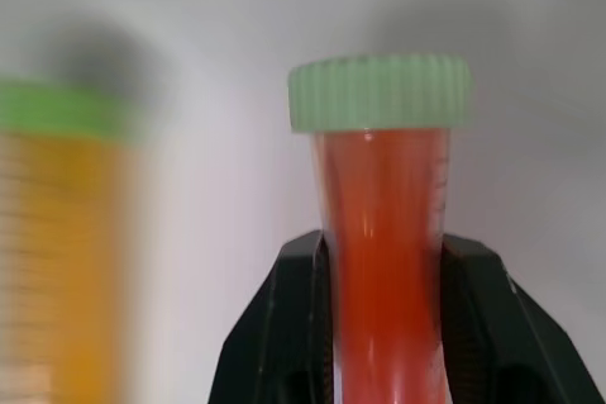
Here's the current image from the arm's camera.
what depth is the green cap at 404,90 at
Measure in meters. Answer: I'd estimate 0.077 meters.
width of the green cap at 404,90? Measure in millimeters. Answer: Approximately 11 millimeters.
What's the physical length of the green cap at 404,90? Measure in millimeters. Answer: I make the green cap at 404,90 about 31 millimeters.
